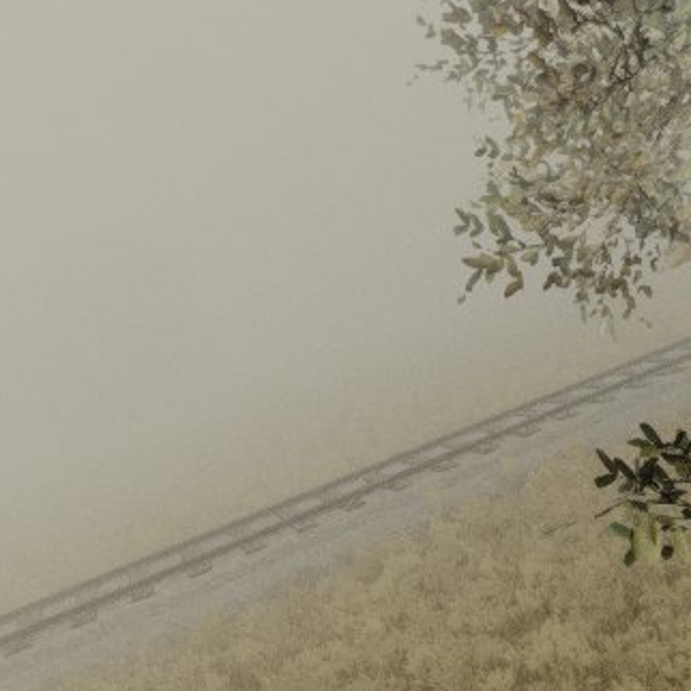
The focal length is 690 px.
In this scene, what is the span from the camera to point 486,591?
10322mm

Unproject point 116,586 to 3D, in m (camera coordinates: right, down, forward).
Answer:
(-4.61, 4.62, 14.57)

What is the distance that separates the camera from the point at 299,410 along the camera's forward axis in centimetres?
3439

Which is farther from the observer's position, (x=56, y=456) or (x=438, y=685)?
(x=56, y=456)

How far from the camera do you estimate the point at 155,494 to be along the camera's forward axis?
2535cm

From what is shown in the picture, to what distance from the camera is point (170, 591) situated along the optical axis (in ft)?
43.5

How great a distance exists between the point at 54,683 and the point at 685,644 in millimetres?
9000

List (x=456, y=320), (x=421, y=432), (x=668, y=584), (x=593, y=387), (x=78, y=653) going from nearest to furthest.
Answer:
(x=668, y=584), (x=78, y=653), (x=593, y=387), (x=421, y=432), (x=456, y=320)

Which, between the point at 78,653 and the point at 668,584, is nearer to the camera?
the point at 668,584

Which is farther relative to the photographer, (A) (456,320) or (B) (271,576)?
(A) (456,320)

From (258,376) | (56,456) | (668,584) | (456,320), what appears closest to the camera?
(668,584)

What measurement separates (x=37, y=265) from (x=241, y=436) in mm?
34240

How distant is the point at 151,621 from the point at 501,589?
6059mm

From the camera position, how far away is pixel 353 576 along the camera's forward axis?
12.2m

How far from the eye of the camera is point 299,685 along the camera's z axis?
30.5ft

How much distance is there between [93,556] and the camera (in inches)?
744

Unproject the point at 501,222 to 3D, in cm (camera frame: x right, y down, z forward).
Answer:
(128, -107, 574)

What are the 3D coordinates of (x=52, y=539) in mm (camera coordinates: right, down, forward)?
(-9834, 6194, 23890)

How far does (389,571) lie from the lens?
11.4m

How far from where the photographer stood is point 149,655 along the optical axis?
11664 mm
